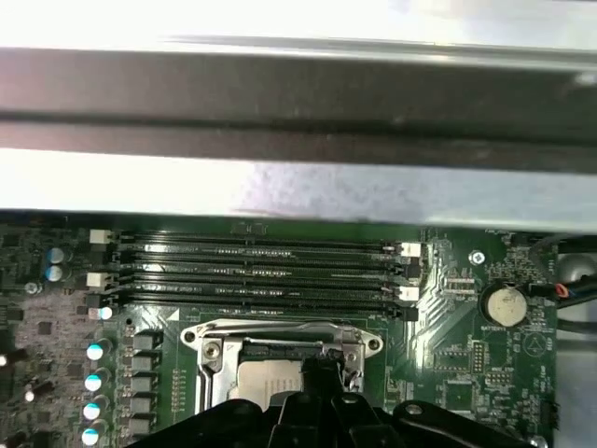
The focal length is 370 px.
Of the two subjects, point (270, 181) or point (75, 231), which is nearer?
point (270, 181)

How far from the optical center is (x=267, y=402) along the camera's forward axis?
0.595ft

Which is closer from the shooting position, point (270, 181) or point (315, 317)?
point (270, 181)

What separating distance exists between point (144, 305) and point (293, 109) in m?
0.177

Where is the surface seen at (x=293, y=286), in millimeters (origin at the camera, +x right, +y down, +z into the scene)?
(-2, 29, 190)

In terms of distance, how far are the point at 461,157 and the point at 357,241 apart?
0.490 feet

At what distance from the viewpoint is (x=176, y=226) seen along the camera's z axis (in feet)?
0.625

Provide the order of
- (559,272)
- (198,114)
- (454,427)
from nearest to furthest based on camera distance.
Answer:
(198,114) → (454,427) → (559,272)

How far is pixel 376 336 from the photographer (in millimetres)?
190

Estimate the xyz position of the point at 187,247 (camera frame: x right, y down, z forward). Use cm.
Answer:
(-5.6, 1.0, 19.0)

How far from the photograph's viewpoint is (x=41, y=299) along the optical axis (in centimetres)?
19.0

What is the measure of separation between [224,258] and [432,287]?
0.357 feet

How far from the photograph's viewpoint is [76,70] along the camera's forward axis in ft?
0.130

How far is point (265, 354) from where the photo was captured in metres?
0.186

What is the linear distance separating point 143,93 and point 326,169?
0.022m

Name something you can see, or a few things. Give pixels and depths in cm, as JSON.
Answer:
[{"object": "cpu", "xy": [266, 381], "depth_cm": 18.1}]

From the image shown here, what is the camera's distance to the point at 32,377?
7.43 inches

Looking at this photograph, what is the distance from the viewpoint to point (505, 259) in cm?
19.3
